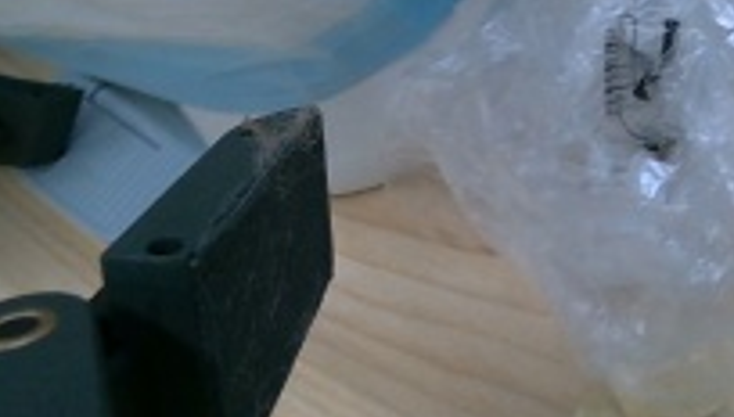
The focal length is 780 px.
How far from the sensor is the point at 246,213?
0.08 metres

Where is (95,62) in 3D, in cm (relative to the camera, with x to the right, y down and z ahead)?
(-5.7, -3.2, 18.0)

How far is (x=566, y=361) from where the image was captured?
0.18 metres

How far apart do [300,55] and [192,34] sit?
0.78 inches

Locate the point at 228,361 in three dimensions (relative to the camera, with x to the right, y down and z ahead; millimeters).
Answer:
(-12, 14, 77)

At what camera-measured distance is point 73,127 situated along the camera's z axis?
23.2cm

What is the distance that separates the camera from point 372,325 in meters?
0.20

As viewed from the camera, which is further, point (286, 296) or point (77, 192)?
point (77, 192)

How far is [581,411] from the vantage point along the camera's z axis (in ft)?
0.58

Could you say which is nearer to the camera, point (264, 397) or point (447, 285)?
point (264, 397)

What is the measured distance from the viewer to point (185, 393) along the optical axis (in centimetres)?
7.6

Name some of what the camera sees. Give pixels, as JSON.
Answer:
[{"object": "crumpled clear bag", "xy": [663, 188]}]

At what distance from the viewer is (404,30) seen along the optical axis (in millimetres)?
164

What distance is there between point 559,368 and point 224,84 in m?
0.10

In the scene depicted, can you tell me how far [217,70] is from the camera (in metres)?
0.17

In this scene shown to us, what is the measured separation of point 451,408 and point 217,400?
116mm

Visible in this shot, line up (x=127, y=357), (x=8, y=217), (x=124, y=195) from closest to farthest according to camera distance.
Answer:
(x=127, y=357)
(x=124, y=195)
(x=8, y=217)

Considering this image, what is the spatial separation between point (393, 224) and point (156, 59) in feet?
0.25
